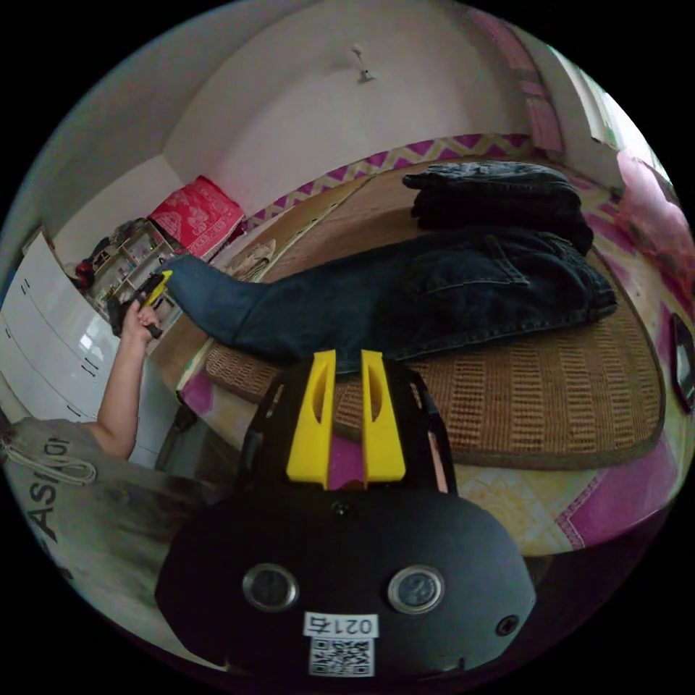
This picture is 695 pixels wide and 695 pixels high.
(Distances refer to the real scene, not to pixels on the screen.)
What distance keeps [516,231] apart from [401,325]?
347 millimetres

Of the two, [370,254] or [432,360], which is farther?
[370,254]

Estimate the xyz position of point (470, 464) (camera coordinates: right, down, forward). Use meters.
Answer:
(0.153, 0.142, 0.216)

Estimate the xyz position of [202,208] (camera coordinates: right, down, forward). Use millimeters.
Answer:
(-2251, -2185, 2178)

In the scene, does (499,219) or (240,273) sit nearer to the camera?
(499,219)

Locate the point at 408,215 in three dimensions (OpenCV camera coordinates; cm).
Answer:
(20.5, -48.9, 62.3)

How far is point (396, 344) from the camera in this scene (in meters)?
0.330

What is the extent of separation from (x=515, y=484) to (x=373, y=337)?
0.307 meters

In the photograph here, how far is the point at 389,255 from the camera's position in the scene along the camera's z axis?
47.0cm

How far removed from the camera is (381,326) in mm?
364

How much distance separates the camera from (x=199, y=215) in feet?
7.147

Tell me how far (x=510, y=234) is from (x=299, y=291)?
537 millimetres

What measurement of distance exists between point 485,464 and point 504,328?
19.0 cm

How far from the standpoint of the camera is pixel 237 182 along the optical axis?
85.03 inches

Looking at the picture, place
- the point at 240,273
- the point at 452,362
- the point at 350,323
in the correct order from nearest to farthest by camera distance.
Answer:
the point at 452,362, the point at 350,323, the point at 240,273

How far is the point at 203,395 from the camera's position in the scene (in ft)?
1.748

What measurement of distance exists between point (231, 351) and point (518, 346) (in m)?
0.698

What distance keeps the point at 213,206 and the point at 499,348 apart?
12.545ft

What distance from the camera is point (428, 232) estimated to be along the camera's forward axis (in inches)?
19.69

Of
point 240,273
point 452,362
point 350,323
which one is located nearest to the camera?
point 452,362

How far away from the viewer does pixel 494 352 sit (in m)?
0.262

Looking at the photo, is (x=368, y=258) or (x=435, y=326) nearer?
(x=435, y=326)

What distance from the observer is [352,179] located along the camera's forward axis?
1.856 metres
